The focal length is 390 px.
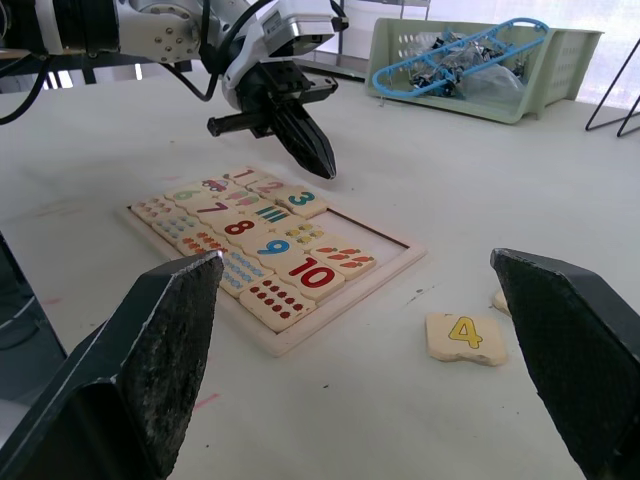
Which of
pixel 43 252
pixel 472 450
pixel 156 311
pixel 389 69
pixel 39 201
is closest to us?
pixel 156 311

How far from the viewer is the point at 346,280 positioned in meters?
0.231

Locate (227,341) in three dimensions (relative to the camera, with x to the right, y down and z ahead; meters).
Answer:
(-0.045, 0.050, 0.190)

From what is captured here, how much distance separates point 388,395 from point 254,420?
57 millimetres

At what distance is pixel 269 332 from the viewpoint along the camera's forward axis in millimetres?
194

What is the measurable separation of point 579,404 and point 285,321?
14.3 cm

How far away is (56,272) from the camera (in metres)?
0.236

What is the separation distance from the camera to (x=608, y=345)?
0.205 feet

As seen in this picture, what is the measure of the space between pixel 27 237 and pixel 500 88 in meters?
0.631

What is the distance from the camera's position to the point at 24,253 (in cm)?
25.4

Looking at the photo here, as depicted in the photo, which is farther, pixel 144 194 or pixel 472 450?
pixel 144 194

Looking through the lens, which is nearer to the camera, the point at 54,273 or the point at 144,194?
the point at 54,273

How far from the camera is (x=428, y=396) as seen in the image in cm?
16.7

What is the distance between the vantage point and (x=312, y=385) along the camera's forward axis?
170 mm

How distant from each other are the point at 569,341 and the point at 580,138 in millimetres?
508

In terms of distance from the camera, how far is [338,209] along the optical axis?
30.2cm

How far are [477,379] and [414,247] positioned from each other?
0.343 ft

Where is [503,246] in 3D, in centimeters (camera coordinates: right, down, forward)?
(12.5, 0.5, 26.7)

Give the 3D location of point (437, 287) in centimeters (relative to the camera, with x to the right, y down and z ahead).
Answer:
(6.9, 2.9, 22.9)

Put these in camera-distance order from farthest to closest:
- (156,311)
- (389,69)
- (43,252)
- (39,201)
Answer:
1. (389,69)
2. (39,201)
3. (43,252)
4. (156,311)

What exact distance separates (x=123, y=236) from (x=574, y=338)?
272 millimetres

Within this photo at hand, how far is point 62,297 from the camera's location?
21.7 cm

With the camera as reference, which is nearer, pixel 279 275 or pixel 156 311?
pixel 156 311
